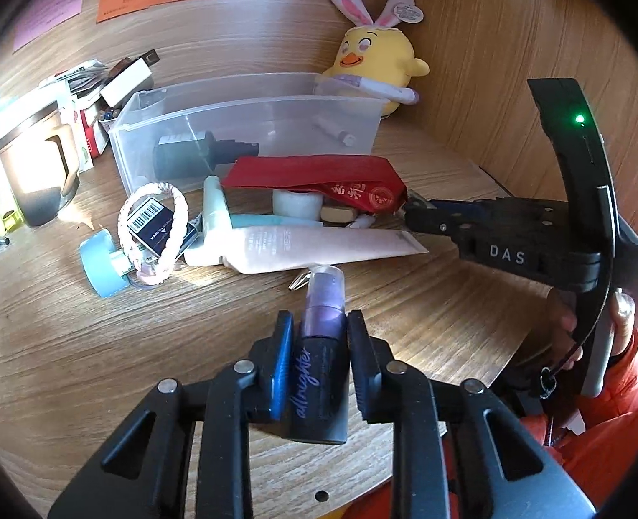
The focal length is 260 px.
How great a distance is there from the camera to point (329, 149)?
0.783ft

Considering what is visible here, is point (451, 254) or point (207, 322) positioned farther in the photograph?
point (451, 254)

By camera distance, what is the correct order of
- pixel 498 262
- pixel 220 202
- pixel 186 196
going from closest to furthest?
1. pixel 498 262
2. pixel 220 202
3. pixel 186 196

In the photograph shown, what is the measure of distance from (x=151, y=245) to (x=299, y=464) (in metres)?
0.13

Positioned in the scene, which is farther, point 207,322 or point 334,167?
point 334,167

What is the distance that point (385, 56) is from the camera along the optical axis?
0.938ft

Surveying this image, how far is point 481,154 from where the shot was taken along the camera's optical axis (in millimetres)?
316

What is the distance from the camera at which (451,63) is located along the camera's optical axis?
0.28 meters

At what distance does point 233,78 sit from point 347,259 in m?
0.28

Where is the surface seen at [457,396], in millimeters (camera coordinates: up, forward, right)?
(-42, 63, 42)

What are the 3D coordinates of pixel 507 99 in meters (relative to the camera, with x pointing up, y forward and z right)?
(0.226, 0.238, 0.268)

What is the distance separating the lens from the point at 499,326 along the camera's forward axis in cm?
14.2

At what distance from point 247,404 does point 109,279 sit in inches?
4.30

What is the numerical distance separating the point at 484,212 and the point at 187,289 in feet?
0.69

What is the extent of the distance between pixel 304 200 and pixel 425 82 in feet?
1.24

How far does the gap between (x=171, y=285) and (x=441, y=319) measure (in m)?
0.17

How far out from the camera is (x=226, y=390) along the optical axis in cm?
6.4

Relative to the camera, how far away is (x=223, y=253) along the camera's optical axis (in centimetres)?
13.6

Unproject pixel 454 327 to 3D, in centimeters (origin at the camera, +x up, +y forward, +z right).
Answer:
(-4.2, 14.0, 8.4)

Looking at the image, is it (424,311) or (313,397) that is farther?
(424,311)

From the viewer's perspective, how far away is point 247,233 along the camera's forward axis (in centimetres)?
14.7

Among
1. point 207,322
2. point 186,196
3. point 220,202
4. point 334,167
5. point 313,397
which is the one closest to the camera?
point 313,397

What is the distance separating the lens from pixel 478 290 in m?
0.16
